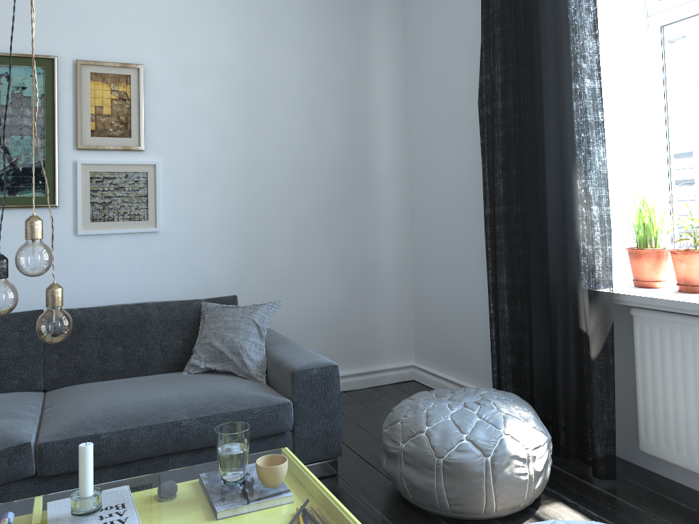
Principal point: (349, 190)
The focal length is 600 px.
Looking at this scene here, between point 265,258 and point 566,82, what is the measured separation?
2024 millimetres

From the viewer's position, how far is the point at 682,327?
2332mm

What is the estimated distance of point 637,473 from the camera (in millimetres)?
2546

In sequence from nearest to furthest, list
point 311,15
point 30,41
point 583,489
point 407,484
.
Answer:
point 407,484 → point 583,489 → point 30,41 → point 311,15

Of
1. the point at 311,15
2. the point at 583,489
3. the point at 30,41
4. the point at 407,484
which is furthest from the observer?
the point at 311,15

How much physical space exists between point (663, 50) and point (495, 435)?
2.00 m

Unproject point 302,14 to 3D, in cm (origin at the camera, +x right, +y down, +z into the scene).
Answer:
(-31, -114, 390)

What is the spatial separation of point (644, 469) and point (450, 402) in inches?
37.5

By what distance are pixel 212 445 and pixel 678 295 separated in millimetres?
1947

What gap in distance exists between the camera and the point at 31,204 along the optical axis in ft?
10.4

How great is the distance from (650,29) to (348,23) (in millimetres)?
1868

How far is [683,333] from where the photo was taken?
233 centimetres

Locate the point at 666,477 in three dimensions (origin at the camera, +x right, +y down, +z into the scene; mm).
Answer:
(1318, 1196, 2499)

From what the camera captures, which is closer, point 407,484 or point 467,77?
point 407,484

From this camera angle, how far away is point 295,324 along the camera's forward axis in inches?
148

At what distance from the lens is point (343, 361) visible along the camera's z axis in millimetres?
3892

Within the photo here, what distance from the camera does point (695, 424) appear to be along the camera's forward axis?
2288 mm

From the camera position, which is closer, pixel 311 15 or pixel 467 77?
pixel 467 77

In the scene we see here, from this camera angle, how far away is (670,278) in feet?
9.47

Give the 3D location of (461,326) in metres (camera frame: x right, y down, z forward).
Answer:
(0.68, 0.82, 3.62)

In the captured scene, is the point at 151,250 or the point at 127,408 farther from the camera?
the point at 151,250

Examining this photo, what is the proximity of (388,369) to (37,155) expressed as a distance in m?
2.49

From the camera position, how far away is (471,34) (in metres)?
3.51
